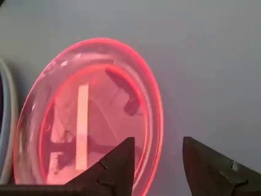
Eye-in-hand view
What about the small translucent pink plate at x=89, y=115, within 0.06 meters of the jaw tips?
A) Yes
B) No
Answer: B
